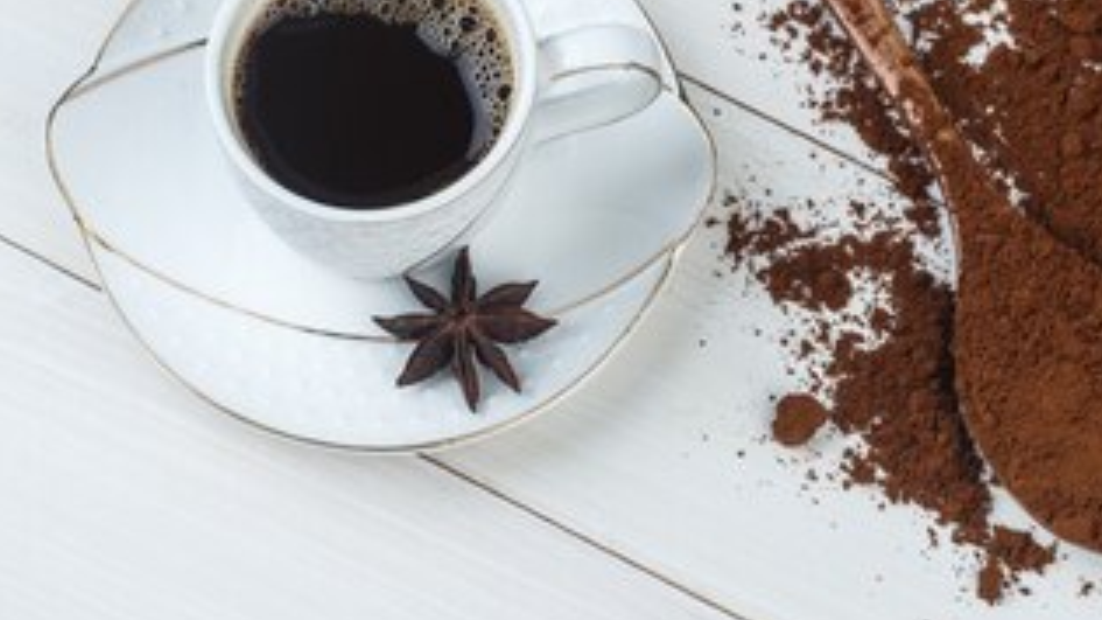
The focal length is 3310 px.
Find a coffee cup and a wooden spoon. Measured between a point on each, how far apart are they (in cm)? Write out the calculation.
Coffee cup: pixel (400, 92), depth ≈ 65.8 cm
Wooden spoon: pixel (1012, 285), depth ≈ 70.3 cm
Difference across the image ≈ 13.2 cm
Depth difference = 70.3 − 65.8 = 4.5 cm
Total distance = √(difference across the image² + depth difference²) = √(13.2² + 4.5²) = 13.9 cm
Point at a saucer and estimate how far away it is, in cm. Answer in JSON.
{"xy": [323, 313], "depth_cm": 67.4}
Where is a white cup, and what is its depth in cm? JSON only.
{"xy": [530, 117], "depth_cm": 63.9}
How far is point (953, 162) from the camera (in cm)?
71.2
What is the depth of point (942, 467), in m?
0.702
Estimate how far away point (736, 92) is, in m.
0.726
